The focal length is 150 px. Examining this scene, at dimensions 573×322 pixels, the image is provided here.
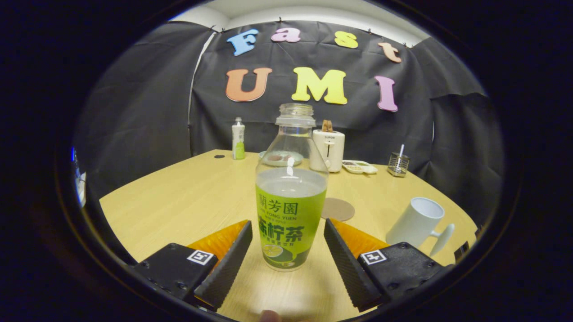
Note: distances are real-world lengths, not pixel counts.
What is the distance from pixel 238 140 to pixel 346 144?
62.9 centimetres

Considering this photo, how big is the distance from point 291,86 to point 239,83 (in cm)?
35.8

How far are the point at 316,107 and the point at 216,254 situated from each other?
2.967 feet

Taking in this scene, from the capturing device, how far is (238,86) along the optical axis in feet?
2.680

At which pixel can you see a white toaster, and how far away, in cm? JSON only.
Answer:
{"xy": [329, 149], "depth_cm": 52.2}

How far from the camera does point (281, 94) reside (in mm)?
820

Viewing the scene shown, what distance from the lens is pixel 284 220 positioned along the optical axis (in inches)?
4.27

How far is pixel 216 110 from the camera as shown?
0.845m

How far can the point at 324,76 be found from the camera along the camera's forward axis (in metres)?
0.766

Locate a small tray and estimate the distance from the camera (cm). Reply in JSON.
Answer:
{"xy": [359, 167], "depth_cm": 60.5}

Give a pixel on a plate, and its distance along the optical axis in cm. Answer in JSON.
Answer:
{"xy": [281, 158], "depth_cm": 11.3}

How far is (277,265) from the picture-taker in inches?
5.10

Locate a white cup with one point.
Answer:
[417,222]

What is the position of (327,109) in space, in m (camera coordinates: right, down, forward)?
(0.249, -0.361, 0.815)

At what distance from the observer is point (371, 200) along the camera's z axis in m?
0.322

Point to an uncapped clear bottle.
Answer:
[290, 197]

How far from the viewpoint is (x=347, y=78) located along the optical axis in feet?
2.451

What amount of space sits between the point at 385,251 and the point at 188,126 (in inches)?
43.93

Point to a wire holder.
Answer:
[397,164]

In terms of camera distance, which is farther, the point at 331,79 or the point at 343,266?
the point at 331,79

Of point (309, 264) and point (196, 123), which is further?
point (196, 123)

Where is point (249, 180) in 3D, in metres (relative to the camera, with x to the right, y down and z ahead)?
(-0.116, 0.068, 0.443)

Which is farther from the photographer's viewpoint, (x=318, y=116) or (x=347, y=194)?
(x=318, y=116)
